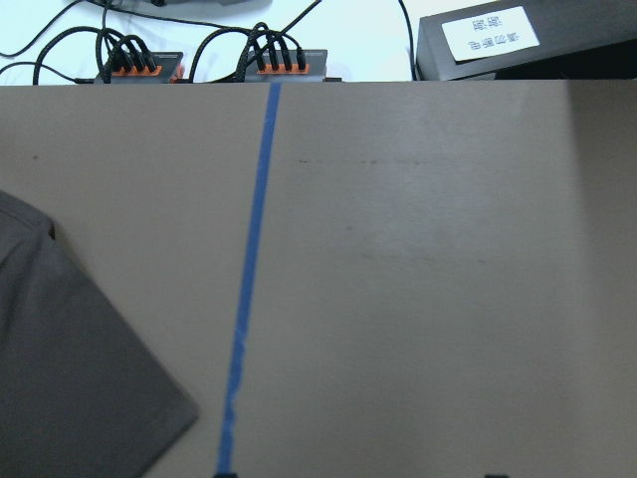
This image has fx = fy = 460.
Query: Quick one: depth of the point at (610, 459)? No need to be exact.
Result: Close to 29 cm.
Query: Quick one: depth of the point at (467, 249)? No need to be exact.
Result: Close to 34 cm.
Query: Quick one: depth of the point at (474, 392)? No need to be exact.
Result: Close to 31 cm.
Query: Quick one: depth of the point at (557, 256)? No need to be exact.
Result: Close to 33 cm.
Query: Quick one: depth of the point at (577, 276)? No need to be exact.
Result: Close to 33 cm.
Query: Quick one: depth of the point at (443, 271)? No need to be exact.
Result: Close to 34 cm.
